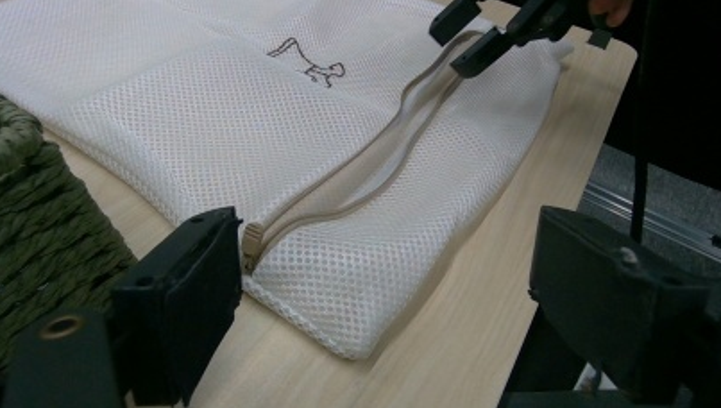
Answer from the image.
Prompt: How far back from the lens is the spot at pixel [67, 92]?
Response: 29.7 centimeters

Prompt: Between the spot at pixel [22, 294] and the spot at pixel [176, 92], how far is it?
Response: 20.0 centimeters

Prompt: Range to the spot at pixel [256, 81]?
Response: 30.1 centimeters

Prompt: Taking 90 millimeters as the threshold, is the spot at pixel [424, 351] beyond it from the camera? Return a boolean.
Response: true

